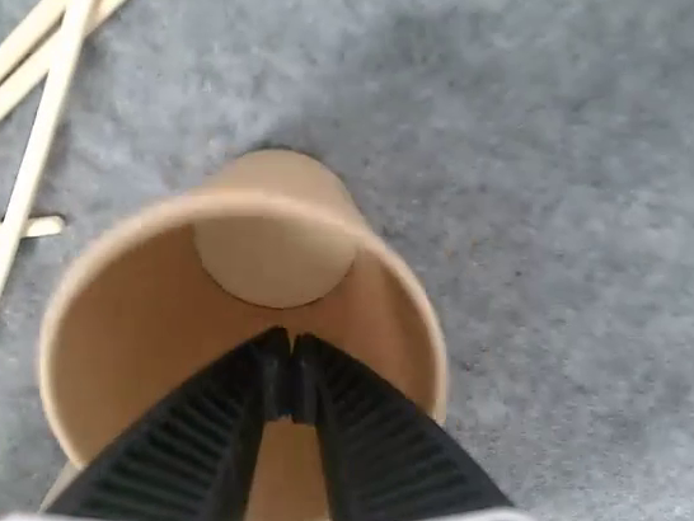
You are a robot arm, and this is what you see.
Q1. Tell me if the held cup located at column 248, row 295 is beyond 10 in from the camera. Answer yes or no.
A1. no

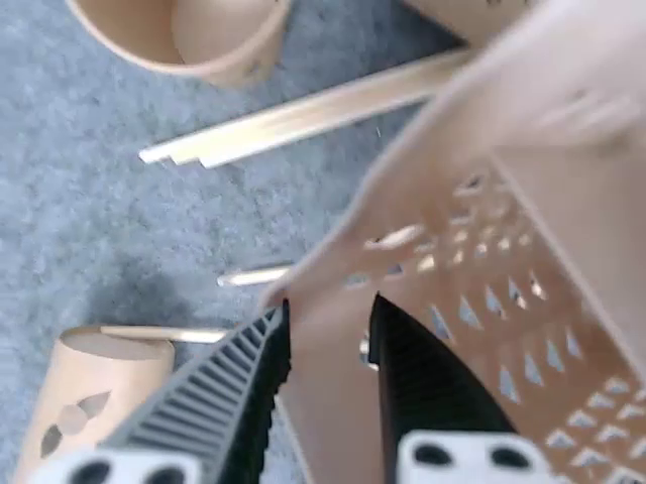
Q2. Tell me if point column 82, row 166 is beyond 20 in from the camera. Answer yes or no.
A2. no

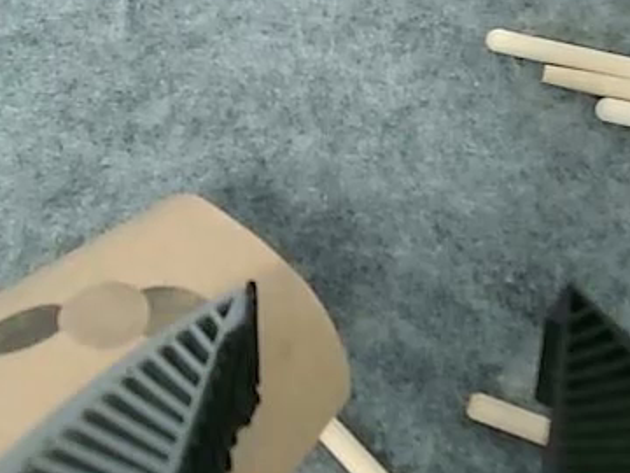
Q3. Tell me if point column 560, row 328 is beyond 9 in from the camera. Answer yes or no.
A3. no

